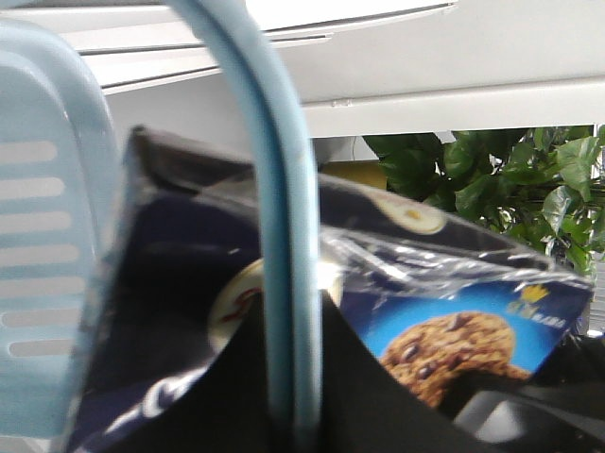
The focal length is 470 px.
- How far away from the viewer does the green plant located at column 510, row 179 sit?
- 146.6cm
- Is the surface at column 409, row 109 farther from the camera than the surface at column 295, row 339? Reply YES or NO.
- YES
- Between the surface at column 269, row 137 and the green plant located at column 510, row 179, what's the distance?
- 155.0cm
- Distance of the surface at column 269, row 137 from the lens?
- 8.1cm
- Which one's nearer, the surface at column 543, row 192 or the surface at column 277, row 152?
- the surface at column 277, row 152
